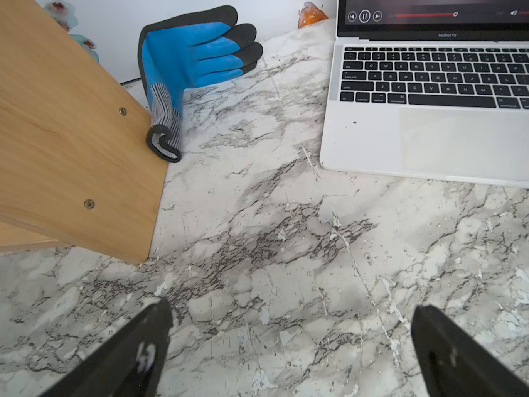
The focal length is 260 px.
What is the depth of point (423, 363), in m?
0.09
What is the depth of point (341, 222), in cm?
25.0
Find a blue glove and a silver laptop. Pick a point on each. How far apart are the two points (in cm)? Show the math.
Blue glove: at (194, 50), depth ~ 32.9 cm
Silver laptop: at (469, 93), depth ~ 30.4 cm
Difference across the image ~ 33.7 cm
Depth difference = 32.9 - 30.4 = 2.5 cm
Distance = sqrt(difference across the image**2 + depth difference**2) = sqrt(33.7**2 + 2.5**2) = 33.8 cm
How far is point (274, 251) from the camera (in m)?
0.24
